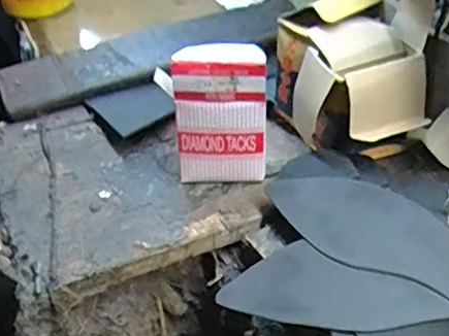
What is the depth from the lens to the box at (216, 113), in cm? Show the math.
Edge pixels: (212, 42), (212, 182)
Actual size parallel to the image plane ≈ 11.6 cm
Size in the image = 182 - 42 = 140 px
Focal length ≈ 590 px
Distance = focal length · actual size / size in the image = 590 · 11.6 / 140 = 48.9 cm
